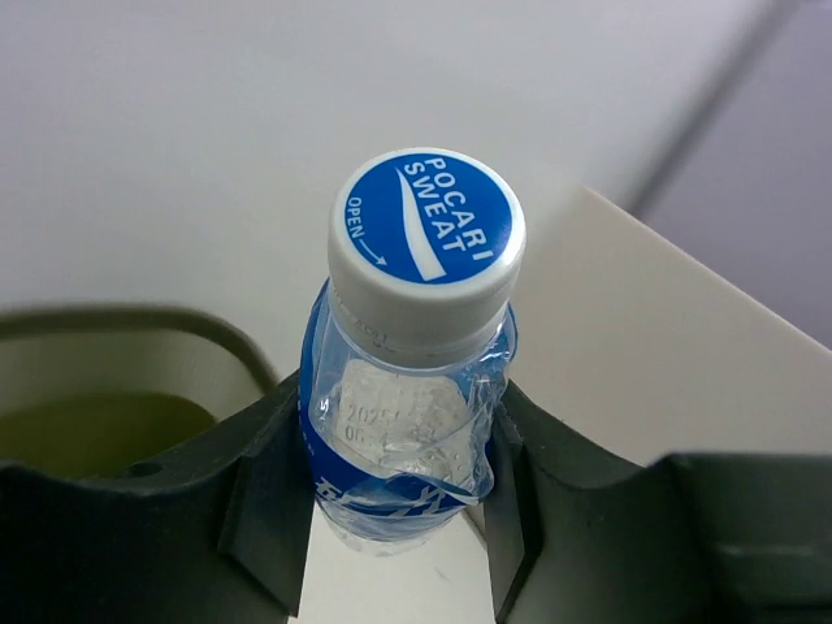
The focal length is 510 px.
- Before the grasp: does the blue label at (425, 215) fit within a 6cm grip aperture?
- yes
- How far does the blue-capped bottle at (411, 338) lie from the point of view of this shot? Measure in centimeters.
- approximately 8.0cm
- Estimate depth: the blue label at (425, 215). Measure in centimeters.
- approximately 7.8cm
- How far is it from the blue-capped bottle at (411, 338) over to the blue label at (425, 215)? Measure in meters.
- approximately 0.019m
